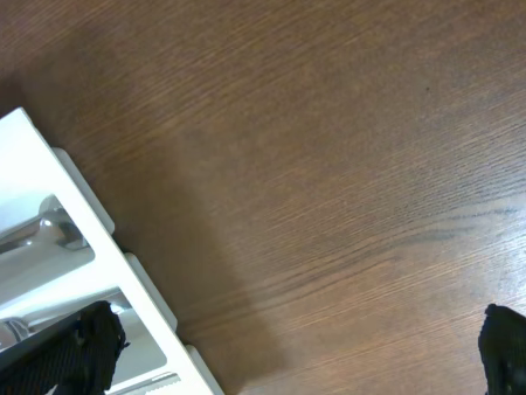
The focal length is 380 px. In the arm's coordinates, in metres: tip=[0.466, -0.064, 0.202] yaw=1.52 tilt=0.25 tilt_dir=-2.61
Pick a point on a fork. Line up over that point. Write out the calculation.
Fork: at (6, 332)
Going straight down, the gripper lands at: (336, 170)
Offset right in the image ≈ -0.291 m
Offset up in the image ≈ -0.153 m
Image right, in the arm's axes = (cos(yaw), sin(yaw)) = (cos(1.52), sin(1.52)) = (0.051, 0.999)
Image up, in the arm's axes = (-sin(yaw), cos(yaw)) = (-0.999, 0.051)
Move = offset right * image right + offset up * image up = -0.291 * (0.051, 0.999) + (-0.153) * (-0.999, 0.051) = (0.138, -0.299) m
Goal = tip + move = (0.466, -0.064) + (0.138, -0.299) = (0.604, -0.363) m
Distance to move = sqrt(0.138^2 + (-0.299)^2) = 0.329 m
Lined up already (within 0.02 m)? 0.329 >= 0.02, so no
